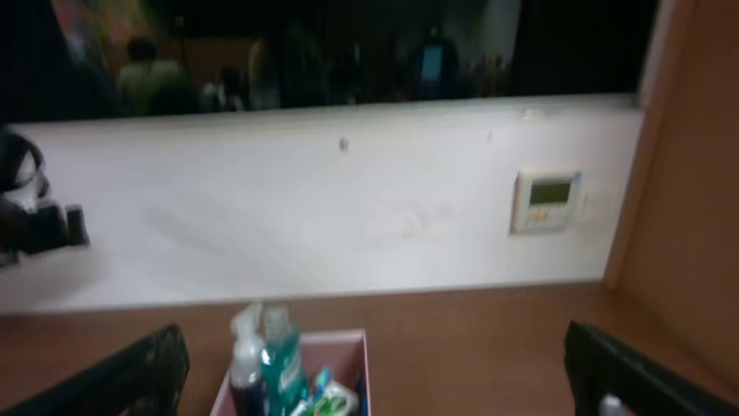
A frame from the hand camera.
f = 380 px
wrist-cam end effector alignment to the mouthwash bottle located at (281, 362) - 11.4 centimeters left, 31.9 centimeters down
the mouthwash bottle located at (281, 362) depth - 49.2 centimeters
